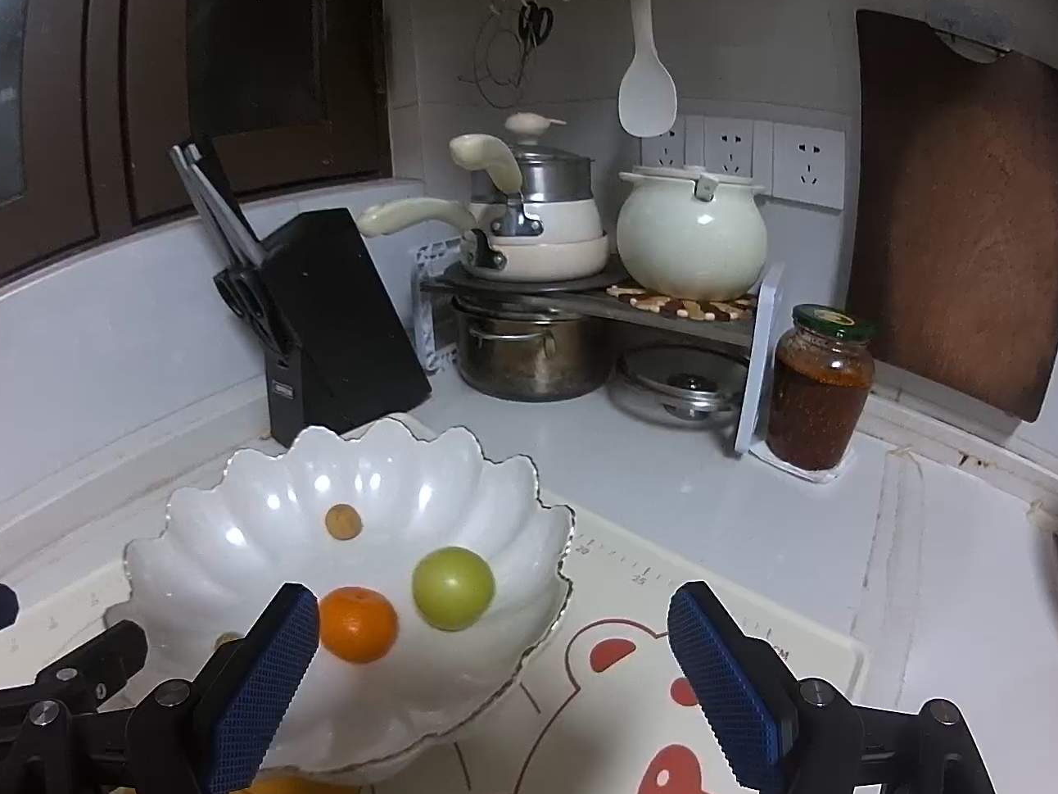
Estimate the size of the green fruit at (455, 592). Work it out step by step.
Actual span ≈ 4.7 cm
Opposite edges: (434, 551), (471, 624)
Span in the image = √((471 - 434)² + (624 - 551)²) = 82 px
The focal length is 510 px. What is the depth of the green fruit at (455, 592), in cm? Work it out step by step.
Depth = focal length × actual span / span in the image = 510 × 4.7 / 82 = 29.2 cm
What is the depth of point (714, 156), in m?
0.475
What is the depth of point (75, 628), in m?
0.280
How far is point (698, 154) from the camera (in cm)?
48.7
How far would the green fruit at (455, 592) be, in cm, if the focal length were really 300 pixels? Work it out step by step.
Depth = focal length × actual span / span in the image = 300 × 4.7 / 82 = 17.2 cm
